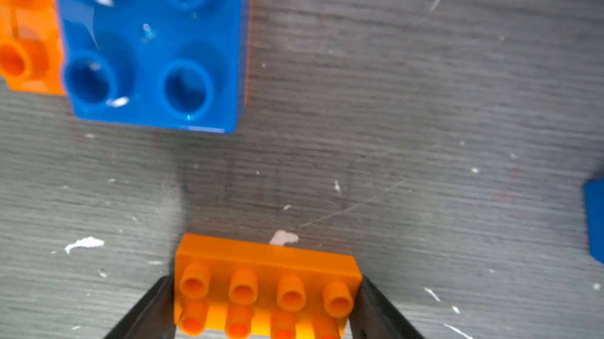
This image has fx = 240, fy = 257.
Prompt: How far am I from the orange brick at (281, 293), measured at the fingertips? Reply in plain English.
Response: Around 1.7 centimetres, I'd say.

